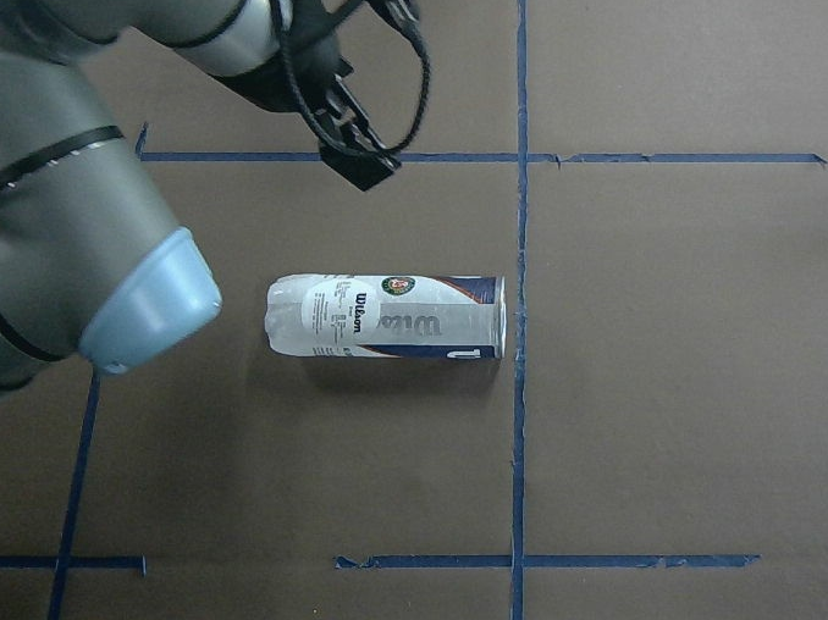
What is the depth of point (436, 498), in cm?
77.4
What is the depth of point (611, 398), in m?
0.811
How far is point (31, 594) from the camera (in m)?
0.740
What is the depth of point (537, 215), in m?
0.875
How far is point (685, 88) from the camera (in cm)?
93.1
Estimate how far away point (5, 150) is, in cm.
40.9
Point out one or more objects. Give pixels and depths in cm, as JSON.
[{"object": "clear tennis ball can", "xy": [308, 314], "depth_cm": 76.2}]
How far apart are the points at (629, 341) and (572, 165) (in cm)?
19.9
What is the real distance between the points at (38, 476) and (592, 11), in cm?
72.7
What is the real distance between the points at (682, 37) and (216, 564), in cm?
71.0
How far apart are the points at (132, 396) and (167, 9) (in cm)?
49.2
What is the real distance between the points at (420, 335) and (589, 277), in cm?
18.1
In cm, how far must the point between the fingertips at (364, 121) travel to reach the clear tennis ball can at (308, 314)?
19.3
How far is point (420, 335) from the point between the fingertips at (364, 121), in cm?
21.1
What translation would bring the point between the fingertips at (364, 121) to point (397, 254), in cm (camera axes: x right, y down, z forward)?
-0.5, 10.4, 18.6
